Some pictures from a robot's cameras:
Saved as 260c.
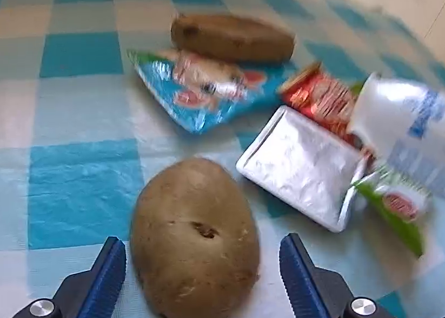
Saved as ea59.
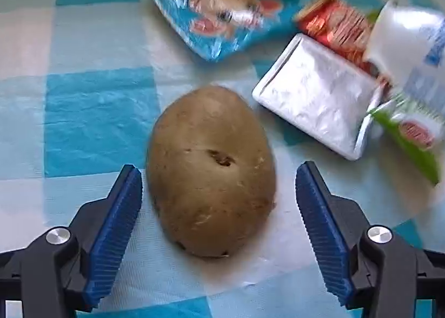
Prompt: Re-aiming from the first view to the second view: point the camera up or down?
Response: down

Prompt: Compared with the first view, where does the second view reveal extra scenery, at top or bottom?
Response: bottom

